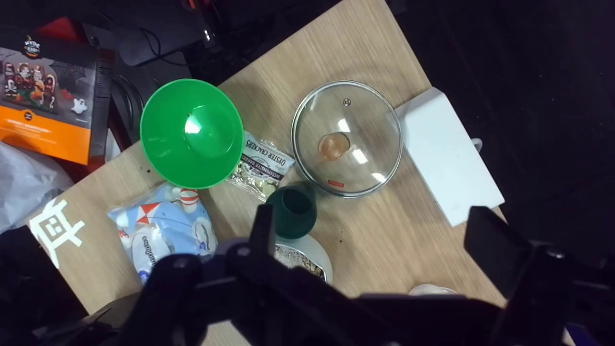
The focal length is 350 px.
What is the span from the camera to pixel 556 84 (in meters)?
1.190

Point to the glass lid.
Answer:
(355,139)

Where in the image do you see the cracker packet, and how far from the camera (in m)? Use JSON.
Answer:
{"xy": [259, 166], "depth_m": 0.557}

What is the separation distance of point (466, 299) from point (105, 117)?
0.838m

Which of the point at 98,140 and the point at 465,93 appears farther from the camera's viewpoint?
the point at 465,93

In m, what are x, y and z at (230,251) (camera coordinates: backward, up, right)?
(-0.115, -0.025, -0.025)

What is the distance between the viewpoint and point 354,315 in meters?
0.078

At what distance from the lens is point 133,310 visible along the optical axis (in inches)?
3.49

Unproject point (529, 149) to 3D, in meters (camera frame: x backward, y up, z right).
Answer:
(-1.241, 0.092, 0.780)

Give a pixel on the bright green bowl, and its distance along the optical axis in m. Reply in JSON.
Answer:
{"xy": [192, 134], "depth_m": 0.574}

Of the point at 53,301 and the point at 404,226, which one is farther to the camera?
the point at 53,301

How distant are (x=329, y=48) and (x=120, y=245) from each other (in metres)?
0.496

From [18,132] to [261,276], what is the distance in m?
0.914

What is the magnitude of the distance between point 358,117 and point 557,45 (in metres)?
1.034

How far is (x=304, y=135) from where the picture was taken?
1.826ft

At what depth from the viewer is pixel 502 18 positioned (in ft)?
3.851

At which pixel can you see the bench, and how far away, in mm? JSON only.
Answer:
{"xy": [385, 254], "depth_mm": 577}

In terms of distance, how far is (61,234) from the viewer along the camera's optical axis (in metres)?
0.643

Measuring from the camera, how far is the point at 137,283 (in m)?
0.641

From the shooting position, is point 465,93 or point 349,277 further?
point 465,93

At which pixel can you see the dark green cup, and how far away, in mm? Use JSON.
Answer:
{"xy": [296, 221], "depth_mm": 508}

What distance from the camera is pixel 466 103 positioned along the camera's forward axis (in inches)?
48.69
